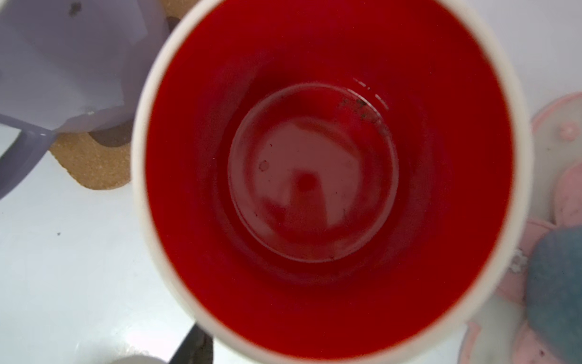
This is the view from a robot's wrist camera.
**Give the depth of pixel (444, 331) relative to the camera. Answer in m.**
About 0.067 metres

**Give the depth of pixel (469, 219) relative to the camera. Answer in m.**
About 0.079 metres

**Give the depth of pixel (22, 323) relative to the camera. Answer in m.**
About 0.159 metres

